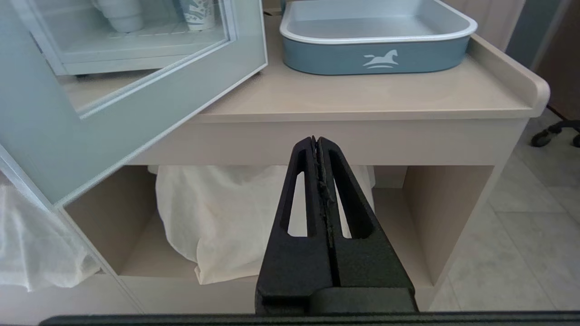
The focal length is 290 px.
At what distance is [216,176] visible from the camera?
0.651 meters

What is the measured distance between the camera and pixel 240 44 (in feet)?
1.497

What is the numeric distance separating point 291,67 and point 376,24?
31.0 cm

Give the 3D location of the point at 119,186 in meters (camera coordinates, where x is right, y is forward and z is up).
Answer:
(-0.455, 0.784, -0.065)

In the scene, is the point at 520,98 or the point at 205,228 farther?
the point at 205,228

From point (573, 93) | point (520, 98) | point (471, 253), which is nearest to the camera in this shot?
point (520, 98)

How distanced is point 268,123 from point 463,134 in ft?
0.947

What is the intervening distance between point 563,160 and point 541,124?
0.337 metres

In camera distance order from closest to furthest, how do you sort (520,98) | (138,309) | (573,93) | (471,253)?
(520,98) < (138,309) < (471,253) < (573,93)

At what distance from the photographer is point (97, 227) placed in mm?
704

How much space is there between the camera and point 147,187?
2.975 ft

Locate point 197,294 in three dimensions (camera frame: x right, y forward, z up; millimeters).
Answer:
(-250, 802, -364)

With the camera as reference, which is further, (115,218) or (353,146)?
(115,218)

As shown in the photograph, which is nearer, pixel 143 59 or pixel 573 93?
pixel 143 59

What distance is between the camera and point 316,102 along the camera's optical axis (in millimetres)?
433

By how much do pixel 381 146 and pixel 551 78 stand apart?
2.182 meters

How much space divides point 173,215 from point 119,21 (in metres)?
0.432

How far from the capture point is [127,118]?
1.033ft

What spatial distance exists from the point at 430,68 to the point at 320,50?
18.7cm

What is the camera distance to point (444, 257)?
65.5 cm

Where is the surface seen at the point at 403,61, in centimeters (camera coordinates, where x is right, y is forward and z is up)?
(19.0, 48.0, 16.6)

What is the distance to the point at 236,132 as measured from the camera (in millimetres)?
445

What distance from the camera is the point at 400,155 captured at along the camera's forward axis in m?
0.457
